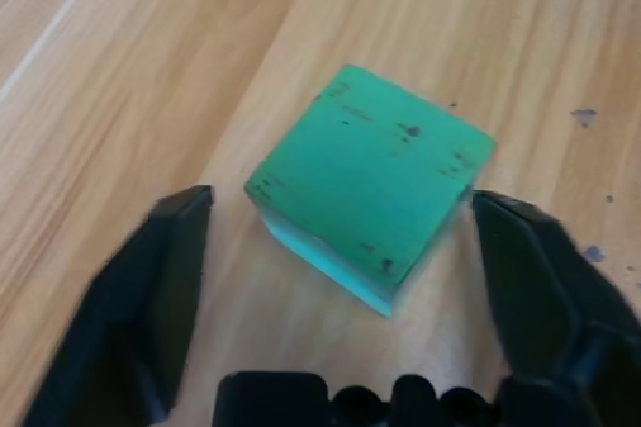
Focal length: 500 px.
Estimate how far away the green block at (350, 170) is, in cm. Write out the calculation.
True span ≈ 3.9 cm
Opposite edges: (287, 130), (440, 228)
Span in the image = √((440 − 287)² + (228 − 130)²) = 182 px
Distance from the camera = focal length × true span ÷ span in the image = 500 × 3.9 ÷ 182 = 10.7 cm
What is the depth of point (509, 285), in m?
0.104
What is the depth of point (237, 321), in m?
0.136
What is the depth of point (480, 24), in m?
0.165
